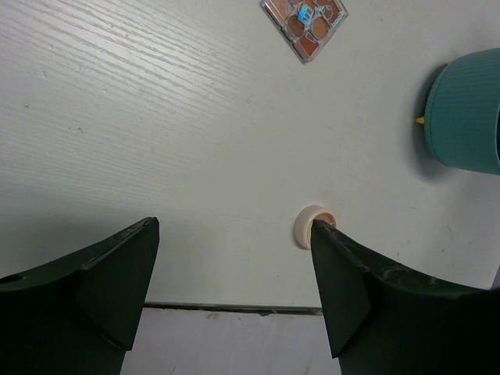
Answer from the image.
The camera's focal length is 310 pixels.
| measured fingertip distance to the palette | 23.1 cm. |
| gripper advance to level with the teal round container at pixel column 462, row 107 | 20.6 cm. |
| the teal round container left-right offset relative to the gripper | 24.8 cm right. |
